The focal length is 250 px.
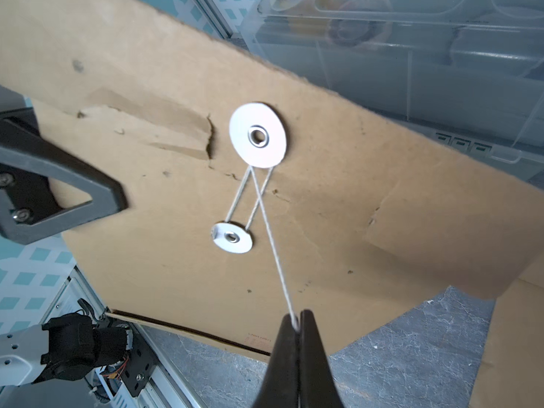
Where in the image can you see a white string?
(275, 255)

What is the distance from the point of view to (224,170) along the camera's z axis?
0.380 feet

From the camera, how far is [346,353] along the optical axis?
0.355 meters

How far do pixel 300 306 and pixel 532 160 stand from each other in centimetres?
27.6

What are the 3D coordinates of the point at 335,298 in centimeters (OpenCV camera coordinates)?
(4.1, 5.6, 15.6)

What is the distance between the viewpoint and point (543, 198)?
0.079 m

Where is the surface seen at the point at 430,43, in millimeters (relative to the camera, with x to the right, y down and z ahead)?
(152, -144, 216)

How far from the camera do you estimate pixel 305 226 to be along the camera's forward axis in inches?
4.88

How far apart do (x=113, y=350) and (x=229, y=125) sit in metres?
0.569

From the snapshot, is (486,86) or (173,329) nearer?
(486,86)

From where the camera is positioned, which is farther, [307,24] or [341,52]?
[307,24]

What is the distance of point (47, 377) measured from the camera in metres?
0.439

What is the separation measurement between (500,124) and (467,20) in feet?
0.332

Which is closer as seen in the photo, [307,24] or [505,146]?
[505,146]

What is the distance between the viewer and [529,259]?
94 mm

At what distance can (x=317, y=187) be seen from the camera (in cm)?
10.7

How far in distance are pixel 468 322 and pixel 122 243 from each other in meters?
0.387

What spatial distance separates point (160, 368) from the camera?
19.80 inches
